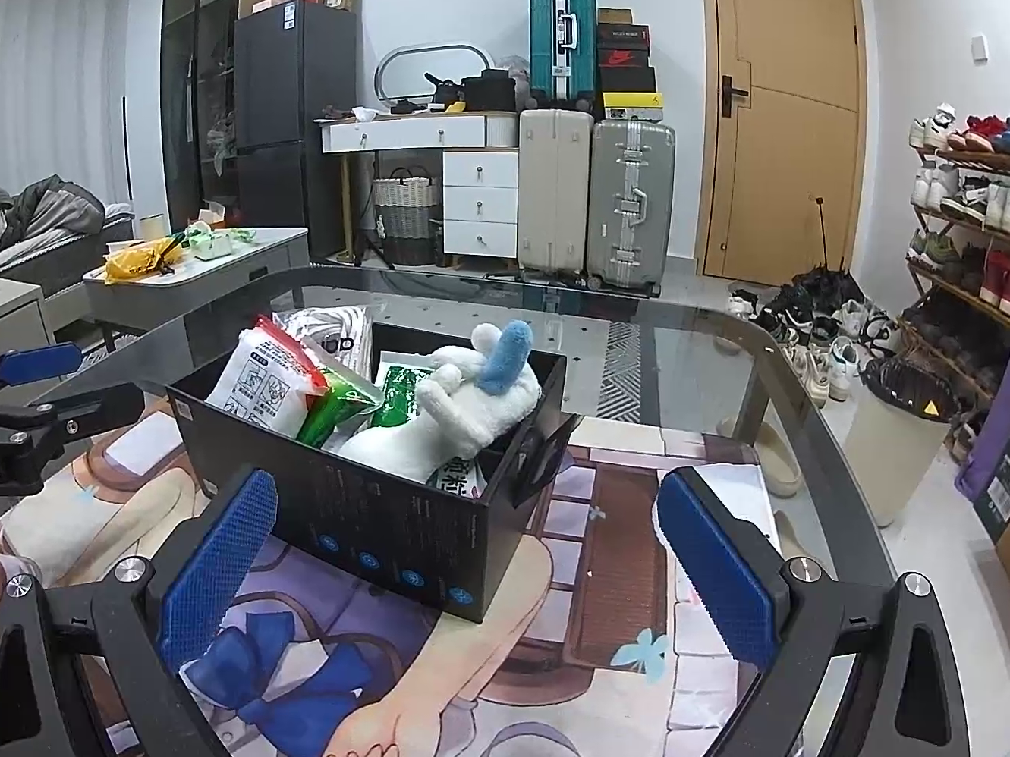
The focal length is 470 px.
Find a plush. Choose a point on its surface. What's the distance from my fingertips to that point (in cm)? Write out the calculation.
Where the fingertips would meet: at (472, 468), depth ≈ 12.9 cm
Plush: at (481, 390), depth ≈ 18.2 cm
Ahead = object depth - fingertip depth = 18.2 - 12.9 = 5.3 cm
Right of the fingertips ≈ 0.4 cm
Down from the fingertips ≈ -1.7 cm
Distance = √(ahead² + right² + down²) = √(5.3² + 0.4² + (-1.7)²) = 5.6 cm
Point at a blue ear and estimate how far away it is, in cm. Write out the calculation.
Position in the image: (511, 355)
Opposite edges: (489, 393), (527, 323)
Apparent span = √((527 - 489)² + (393 - 323)²) = 80 px
Real span ≈ 3.1 cm
Depth = focal length · real span / apparent span = 470 · 3.1 / 80 = 18.2 cm
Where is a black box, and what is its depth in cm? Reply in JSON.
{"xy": [435, 547], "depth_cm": 16.2}
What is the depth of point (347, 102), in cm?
227.5
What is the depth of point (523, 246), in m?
2.038
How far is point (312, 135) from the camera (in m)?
2.113
